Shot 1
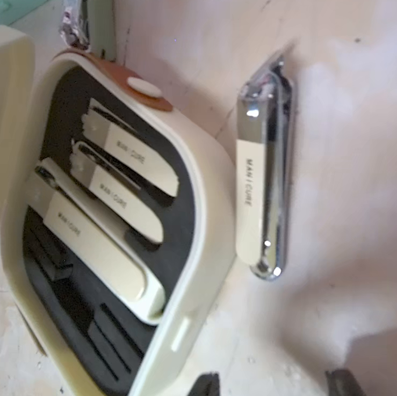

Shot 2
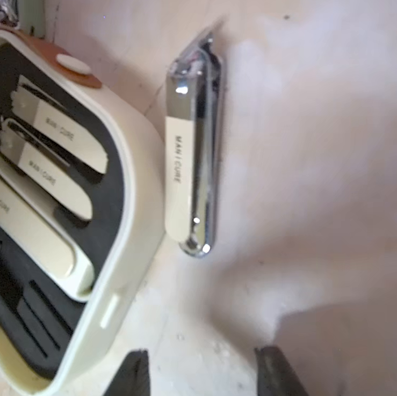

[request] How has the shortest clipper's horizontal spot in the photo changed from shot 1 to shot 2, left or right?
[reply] Left.
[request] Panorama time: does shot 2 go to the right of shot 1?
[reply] Yes.
